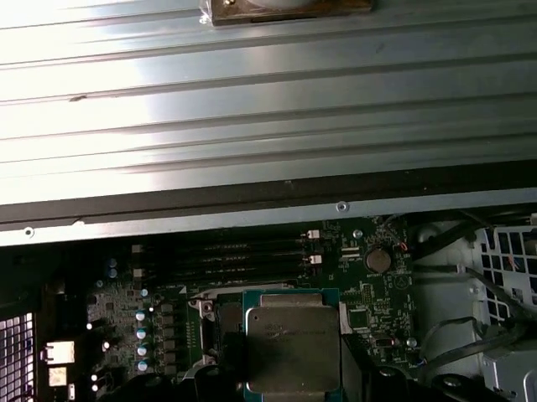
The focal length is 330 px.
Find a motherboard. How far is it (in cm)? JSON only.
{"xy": [166, 303], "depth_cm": 28.6}
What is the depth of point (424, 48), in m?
0.305
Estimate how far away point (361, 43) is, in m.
0.307
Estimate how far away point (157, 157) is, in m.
0.305
